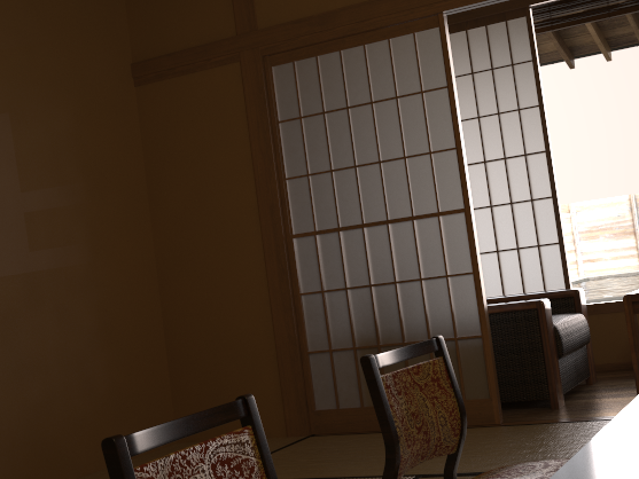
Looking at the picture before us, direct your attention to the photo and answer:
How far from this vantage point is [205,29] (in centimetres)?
534

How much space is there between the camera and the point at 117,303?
5203 mm

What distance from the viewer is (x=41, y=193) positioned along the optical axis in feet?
15.8

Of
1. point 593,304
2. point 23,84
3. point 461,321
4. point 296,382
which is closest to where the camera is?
point 23,84

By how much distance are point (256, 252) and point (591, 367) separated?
195 centimetres

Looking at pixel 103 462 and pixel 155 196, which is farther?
pixel 155 196

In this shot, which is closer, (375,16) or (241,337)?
(375,16)

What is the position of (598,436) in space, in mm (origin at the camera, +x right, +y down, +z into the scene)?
(608, 428, 2219)

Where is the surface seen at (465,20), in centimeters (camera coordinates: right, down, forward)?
(93, -140, 642)

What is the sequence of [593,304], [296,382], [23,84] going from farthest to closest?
[593,304] > [296,382] > [23,84]

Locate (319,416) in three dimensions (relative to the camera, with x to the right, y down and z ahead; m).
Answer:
(0.00, 0.88, 5.11)

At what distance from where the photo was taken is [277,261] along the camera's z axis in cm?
517

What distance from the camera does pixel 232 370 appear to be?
5321 mm

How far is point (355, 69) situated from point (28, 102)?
4.42m

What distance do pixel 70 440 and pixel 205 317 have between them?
0.97m

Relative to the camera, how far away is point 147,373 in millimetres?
5347

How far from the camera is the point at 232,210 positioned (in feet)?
17.4

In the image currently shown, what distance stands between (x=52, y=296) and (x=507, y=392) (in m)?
2.23

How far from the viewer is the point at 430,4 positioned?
4745 millimetres

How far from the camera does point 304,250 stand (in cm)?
891

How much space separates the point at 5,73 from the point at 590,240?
883cm

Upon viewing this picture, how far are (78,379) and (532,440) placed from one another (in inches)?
84.3
